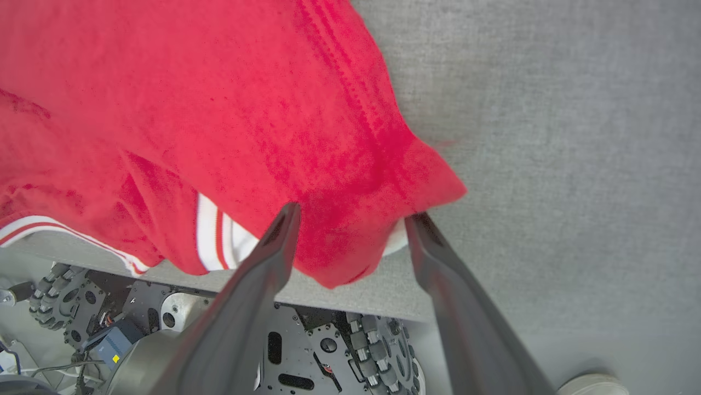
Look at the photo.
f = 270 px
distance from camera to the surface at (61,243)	19 centimeters
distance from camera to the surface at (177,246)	15 centimeters
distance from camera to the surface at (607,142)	11 centimeters
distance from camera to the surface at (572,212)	12 centimeters
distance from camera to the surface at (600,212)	12 centimeters
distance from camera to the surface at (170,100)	12 centimeters
